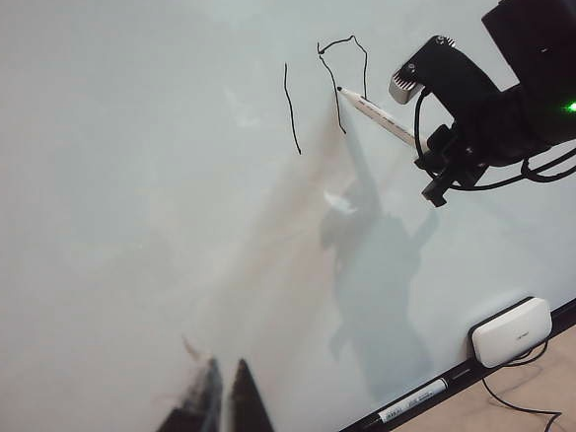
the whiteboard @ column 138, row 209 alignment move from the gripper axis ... 13 centimeters left; 17 centimeters down
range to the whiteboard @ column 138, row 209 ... 48 centimeters
